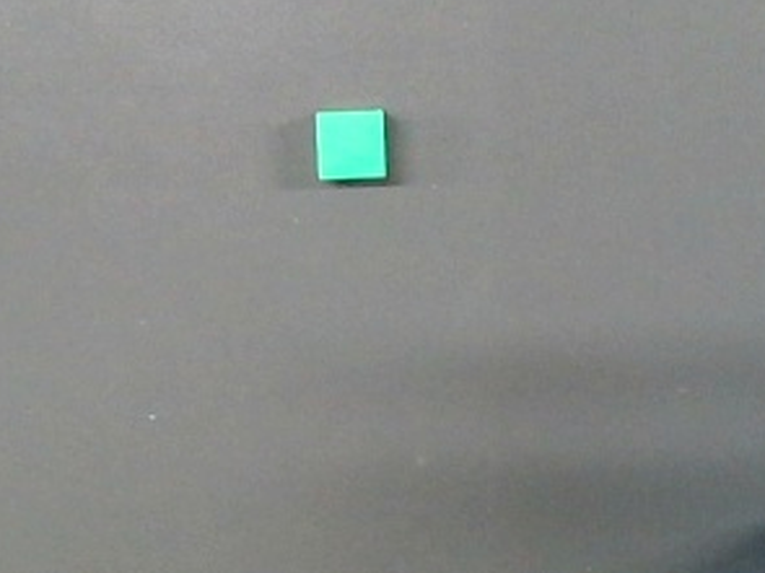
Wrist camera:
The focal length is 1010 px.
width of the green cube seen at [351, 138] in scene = 4 centimetres
